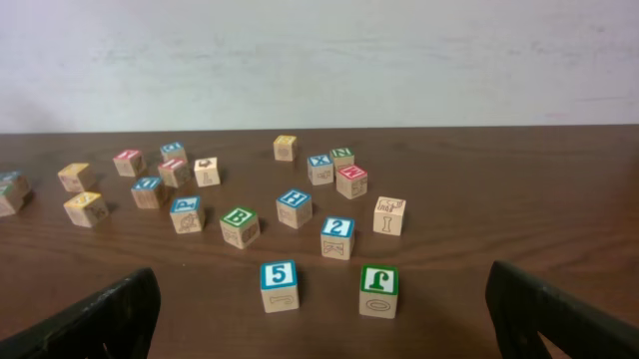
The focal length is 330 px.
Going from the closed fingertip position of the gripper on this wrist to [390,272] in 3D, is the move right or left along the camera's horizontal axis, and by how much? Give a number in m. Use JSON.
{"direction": "right", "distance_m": 0.063}

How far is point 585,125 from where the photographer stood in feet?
1.925

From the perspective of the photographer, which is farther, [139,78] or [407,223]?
[139,78]

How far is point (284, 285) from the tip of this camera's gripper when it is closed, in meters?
0.181

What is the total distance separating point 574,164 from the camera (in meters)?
0.471

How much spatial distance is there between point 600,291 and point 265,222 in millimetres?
330

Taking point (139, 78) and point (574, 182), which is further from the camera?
point (139, 78)

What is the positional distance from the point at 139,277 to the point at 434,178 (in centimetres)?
42.6

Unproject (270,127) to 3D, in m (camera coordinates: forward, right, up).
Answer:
(0.626, -0.089, 0.097)

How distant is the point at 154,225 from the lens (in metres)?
0.388

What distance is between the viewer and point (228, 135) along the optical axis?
61.0cm

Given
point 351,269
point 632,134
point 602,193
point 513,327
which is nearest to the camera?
point 513,327

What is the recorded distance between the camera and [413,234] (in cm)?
35.5

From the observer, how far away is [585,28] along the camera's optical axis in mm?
509

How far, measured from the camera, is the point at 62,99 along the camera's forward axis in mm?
622

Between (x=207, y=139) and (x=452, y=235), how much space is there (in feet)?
1.479

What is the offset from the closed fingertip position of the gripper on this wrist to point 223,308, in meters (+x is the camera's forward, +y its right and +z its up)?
(0.190, -0.082, -0.081)

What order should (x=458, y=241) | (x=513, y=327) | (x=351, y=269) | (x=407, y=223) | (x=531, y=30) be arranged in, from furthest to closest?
(x=531, y=30) > (x=407, y=223) > (x=458, y=241) > (x=351, y=269) > (x=513, y=327)

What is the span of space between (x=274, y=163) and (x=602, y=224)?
1.380 ft

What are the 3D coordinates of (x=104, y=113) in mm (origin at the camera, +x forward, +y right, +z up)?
(632, -417, 127)

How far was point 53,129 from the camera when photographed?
65.7cm

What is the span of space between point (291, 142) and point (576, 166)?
0.420 m

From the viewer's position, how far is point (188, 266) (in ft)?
1.078

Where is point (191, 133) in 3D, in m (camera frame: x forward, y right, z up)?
(0.627, -0.243, 0.086)

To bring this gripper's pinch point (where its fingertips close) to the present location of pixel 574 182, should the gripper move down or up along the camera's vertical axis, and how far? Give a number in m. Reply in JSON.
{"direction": "up", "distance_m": 0.027}

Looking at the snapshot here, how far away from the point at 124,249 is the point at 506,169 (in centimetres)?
50.9

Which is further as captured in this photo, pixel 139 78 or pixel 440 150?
pixel 139 78
